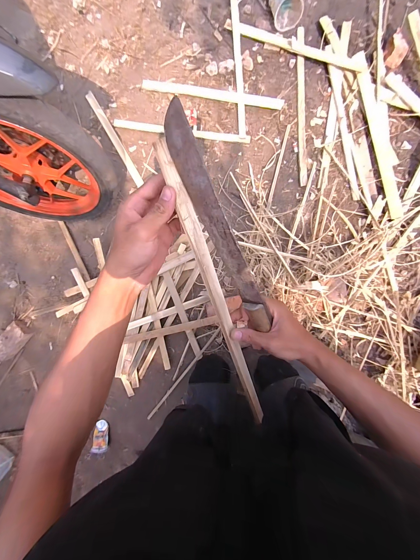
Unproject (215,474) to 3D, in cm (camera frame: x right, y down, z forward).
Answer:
(1.0, 32.1, 37.6)

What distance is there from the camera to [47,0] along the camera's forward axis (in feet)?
3.043

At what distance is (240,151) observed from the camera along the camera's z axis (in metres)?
0.817

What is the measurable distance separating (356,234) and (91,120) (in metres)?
1.067

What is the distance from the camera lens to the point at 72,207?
2.741 feet

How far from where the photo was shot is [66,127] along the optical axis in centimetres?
54.5

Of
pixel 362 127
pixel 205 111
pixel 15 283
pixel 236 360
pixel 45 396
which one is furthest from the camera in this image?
pixel 15 283

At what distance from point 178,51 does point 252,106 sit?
14.08 inches

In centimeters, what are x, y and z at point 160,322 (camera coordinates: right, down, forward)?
(-18.1, 15.9, 84.3)

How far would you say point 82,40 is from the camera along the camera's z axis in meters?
0.899

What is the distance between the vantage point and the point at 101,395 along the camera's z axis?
1.036 feet

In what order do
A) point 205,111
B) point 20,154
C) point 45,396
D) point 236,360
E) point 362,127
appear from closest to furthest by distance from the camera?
point 45,396, point 236,360, point 20,154, point 362,127, point 205,111

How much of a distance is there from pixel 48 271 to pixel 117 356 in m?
0.837

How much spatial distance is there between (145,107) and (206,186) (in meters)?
0.870

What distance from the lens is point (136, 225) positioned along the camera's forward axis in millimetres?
247

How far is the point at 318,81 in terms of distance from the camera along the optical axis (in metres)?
0.782

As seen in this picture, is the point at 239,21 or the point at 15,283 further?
the point at 15,283

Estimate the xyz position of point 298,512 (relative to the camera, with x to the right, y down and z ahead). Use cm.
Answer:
(17.2, 45.1, 44.2)

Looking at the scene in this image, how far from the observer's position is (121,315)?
11.54 inches

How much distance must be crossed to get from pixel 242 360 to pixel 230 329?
0.079 metres

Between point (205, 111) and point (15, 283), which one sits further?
point (15, 283)

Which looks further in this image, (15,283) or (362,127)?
(15,283)

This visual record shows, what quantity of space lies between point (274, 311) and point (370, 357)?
64.2 centimetres
